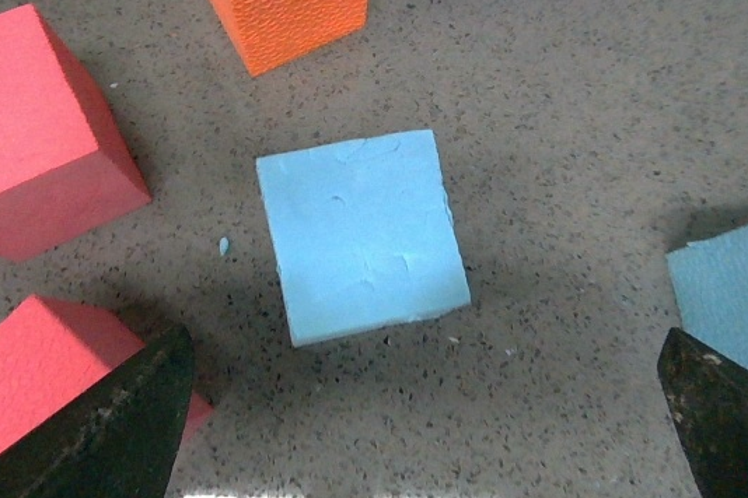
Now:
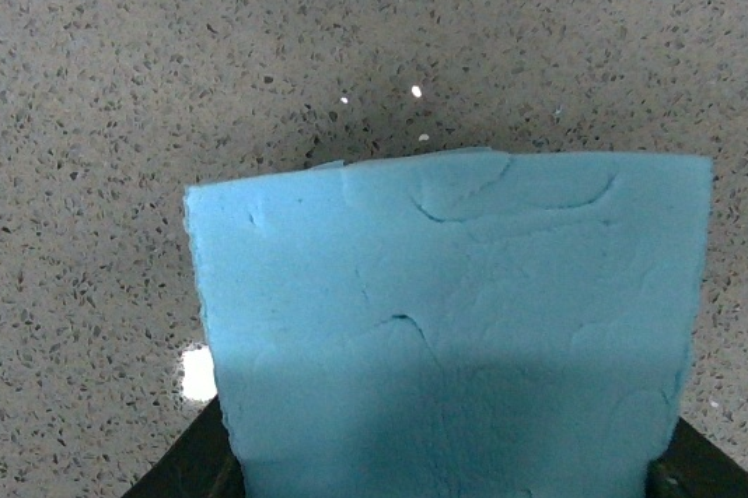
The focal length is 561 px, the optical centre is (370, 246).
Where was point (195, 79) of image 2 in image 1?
[604, 168]
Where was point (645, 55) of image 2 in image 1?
out of view
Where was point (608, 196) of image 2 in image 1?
moved
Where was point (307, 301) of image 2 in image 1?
moved
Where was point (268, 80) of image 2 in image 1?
[653, 172]
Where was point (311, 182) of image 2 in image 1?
moved
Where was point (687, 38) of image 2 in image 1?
out of view
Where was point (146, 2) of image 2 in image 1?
[568, 115]
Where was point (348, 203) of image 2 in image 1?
moved
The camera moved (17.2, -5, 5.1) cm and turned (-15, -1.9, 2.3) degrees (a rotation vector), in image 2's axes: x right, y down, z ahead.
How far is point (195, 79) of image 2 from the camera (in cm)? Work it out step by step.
Same point in image 1: (604, 168)
Lens distortion: small
Without the rotation = (604, 168) rotated by (15, 1.9, -2.3) degrees = (639, -5)
Parallax in x = 639 − 195 = 444 px
Pixels from centre = 639 − 370 = 269 px
Depth = (focal length × move right − pixels from centre × move ahead) ÷ parallax = (561 × 17.2 − 269 × 5.1) ÷ 444 = (9649.2 − 1371.9) ÷ 444 = 8277.3 ÷ 444 = 18.6 cm
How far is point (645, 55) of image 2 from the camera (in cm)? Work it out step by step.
Same point in image 1: out of view, so can't triangulate
Depth by eye ≈ 19.1 cm
